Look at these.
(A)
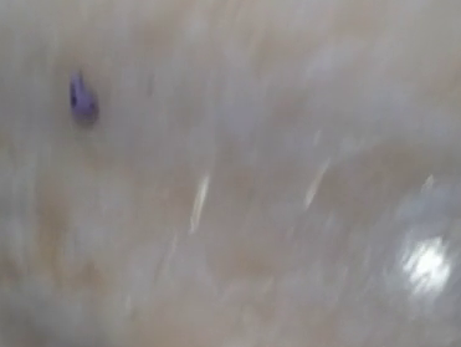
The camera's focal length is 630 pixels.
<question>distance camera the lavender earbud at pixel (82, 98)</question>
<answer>0.326m</answer>
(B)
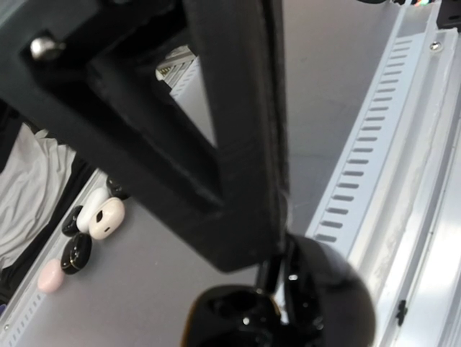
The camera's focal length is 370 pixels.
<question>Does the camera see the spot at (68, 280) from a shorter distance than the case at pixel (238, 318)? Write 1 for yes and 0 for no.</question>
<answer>0</answer>
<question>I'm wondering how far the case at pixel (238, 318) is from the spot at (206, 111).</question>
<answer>0.403m</answer>
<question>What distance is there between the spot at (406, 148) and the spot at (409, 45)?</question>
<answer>0.123m</answer>
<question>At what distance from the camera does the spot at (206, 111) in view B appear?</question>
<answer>0.477m</answer>
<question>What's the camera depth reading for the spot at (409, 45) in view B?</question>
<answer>0.306m</answer>
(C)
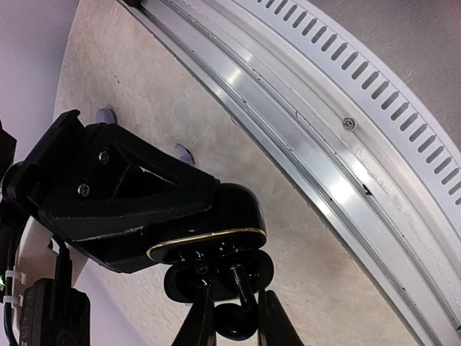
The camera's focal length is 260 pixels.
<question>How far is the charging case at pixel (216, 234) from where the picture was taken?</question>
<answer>0.102m</answer>
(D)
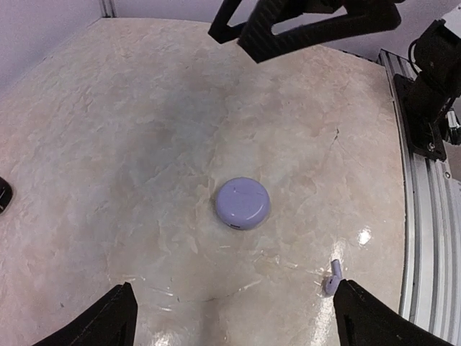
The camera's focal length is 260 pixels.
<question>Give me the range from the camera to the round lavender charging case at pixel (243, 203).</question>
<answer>0.224m</answer>
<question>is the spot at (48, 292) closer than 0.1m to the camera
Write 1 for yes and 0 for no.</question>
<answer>0</answer>
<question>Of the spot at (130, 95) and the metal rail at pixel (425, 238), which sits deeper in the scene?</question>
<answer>the spot at (130, 95)</answer>
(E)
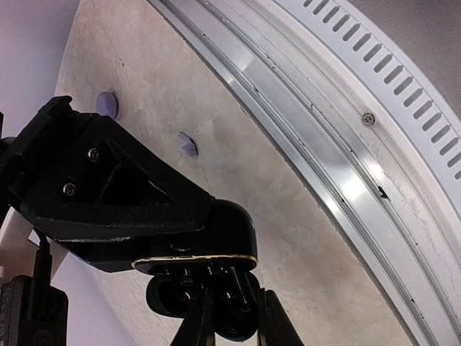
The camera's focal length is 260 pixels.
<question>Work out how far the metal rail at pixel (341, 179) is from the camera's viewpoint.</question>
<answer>0.197m</answer>
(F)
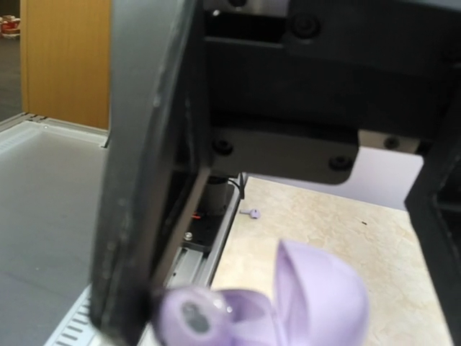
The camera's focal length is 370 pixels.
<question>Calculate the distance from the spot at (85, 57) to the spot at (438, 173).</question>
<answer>1.428m</answer>
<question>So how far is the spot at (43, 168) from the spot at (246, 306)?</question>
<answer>0.637m</answer>
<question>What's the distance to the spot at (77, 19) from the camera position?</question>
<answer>1.259m</answer>
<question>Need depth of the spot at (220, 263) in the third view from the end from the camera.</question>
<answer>0.211m</answer>
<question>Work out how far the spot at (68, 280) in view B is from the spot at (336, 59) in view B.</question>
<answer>0.413m</answer>
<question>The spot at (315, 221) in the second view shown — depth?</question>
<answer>0.258m</answer>
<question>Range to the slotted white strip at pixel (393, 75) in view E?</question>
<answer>0.153m</answer>
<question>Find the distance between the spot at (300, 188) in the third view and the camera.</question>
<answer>0.230m</answer>
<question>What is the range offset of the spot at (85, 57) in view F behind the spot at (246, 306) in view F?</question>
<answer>1.229m</answer>
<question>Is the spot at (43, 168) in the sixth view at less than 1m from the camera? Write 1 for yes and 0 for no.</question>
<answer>1</answer>
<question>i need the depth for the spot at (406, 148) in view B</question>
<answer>0.245m</answer>
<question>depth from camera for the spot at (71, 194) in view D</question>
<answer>0.243m</answer>
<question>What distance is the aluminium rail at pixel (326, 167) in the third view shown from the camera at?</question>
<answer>0.209m</answer>
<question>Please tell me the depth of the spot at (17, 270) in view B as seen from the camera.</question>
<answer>0.639m</answer>
